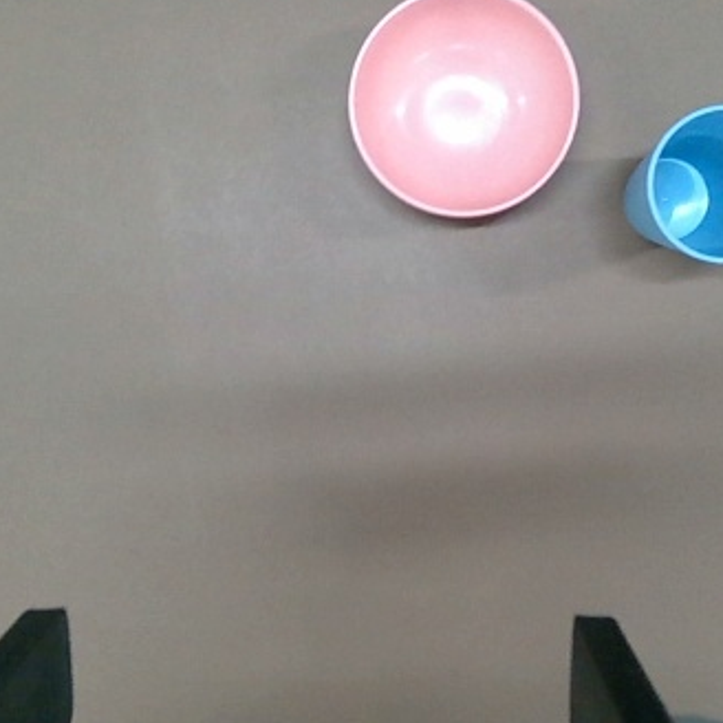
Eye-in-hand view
**Question:** Would a gripper starting at the left edge of the image have more or less risk of hitting the blue cup than one at the right edge?
**Answer:** less

**Question:** If the robot kept only the right half of the image, would the blue cup still be visible?
**Answer:** yes

